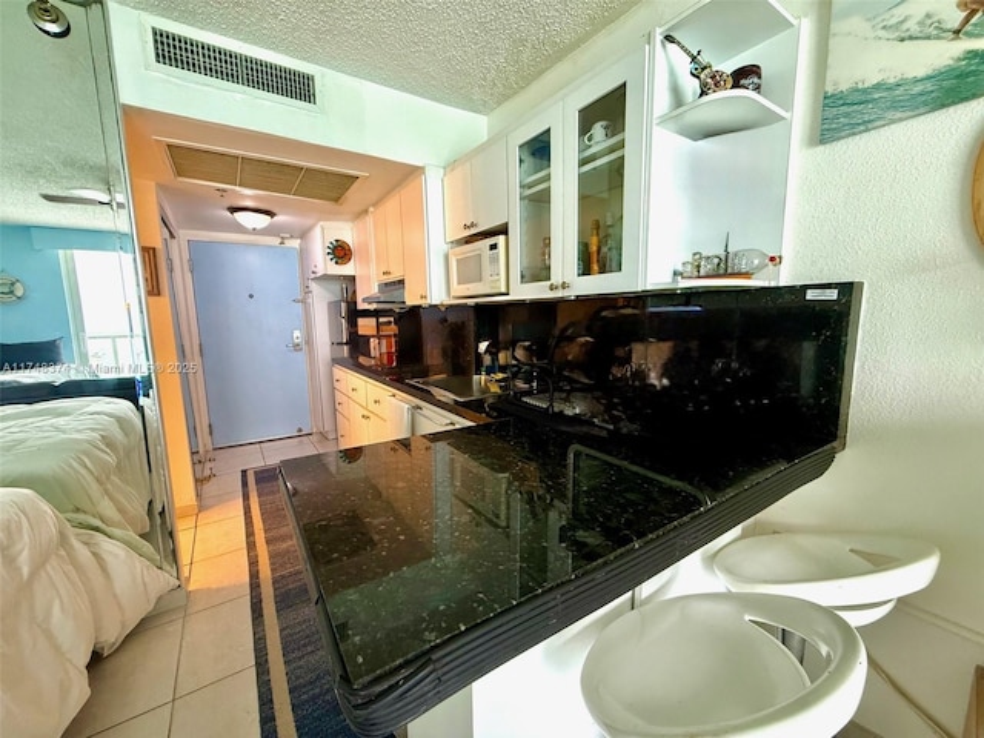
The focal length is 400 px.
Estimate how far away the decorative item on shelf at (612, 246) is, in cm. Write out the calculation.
Endpoints: (612, 211), (609, 273)
Physical size ≈ 21.0 cm
Apparent size = √((612 − 609)² + (273 − 211)²) = 62 px
Distance = focal length × physical size ÷ apparent size = 400 × 21.0 ÷ 62 = 135.5 cm
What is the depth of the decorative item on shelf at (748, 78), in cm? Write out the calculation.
Endpoints: (731, 78), (762, 78)
Physical size ≈ 8.6 cm
Apparent size = 762 − 731 = 31 px
Distance = focal length × physical size ÷ apparent size = 400 × 8.6 ÷ 31 = 111.0 cm
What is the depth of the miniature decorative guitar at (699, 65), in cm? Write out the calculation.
Endpoints: (670, 33), (709, 95)
Physical size ≈ 19.8 cm
Apparent size = √((709 − 670)² + (95 − 33)²) = 73 px
Distance = focal length × physical size ÷ apparent size = 400 × 19.8 ÷ 73 = 108.5 cm
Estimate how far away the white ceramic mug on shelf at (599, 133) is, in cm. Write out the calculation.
Endpoints: (583, 139), (611, 127)
Physical size ≈ 10.2 cm
Apparent size = √((611 − 583)² + (139 − 127)²) = 30 px
Distance = focal length × physical size ÷ apparent size = 400 × 10.2 ÷ 30 = 136.0 cm
